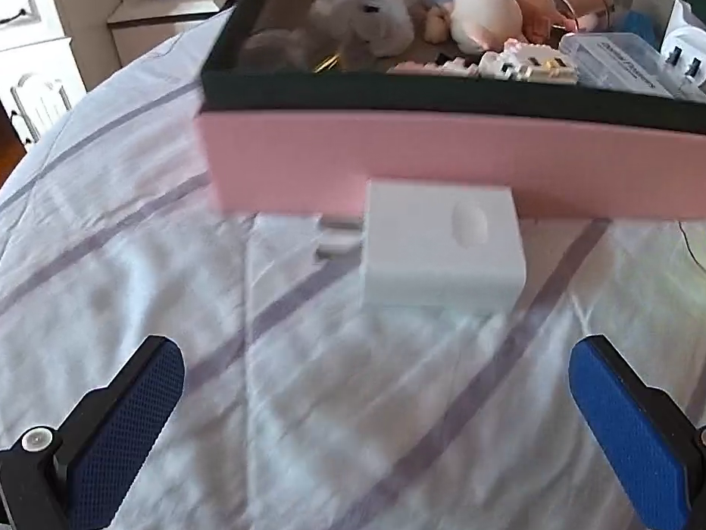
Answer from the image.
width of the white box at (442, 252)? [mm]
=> 50 mm.
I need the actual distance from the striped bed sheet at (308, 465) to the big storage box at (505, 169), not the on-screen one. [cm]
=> 11.0 cm.
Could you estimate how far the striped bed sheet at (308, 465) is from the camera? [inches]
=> 4.3 in.
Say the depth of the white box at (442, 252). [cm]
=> 13.7 cm.
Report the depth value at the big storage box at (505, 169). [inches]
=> 6.0 in.
